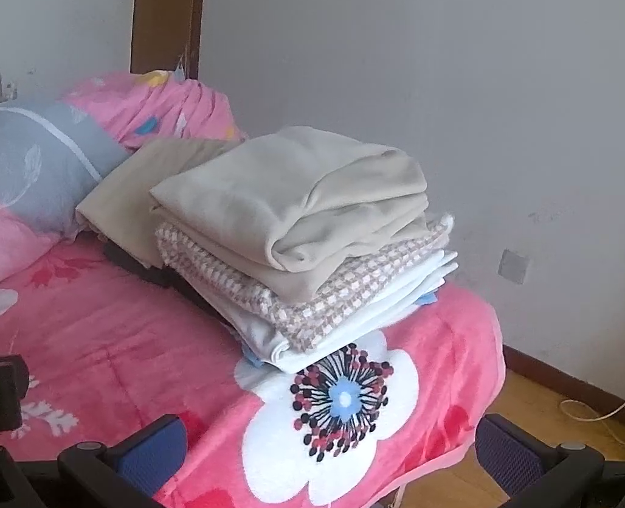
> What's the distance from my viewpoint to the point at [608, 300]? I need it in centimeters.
About 107.5 centimeters.
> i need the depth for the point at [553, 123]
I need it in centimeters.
Approximately 108.9 centimeters.
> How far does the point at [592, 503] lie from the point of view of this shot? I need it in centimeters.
Roughly 6.8 centimeters from the viewpoint.
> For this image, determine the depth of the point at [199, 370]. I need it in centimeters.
The depth is 44.0 centimeters.
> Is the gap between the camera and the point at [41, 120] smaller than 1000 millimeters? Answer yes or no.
Yes
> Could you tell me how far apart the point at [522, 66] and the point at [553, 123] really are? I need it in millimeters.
Around 183 millimeters, point to point.
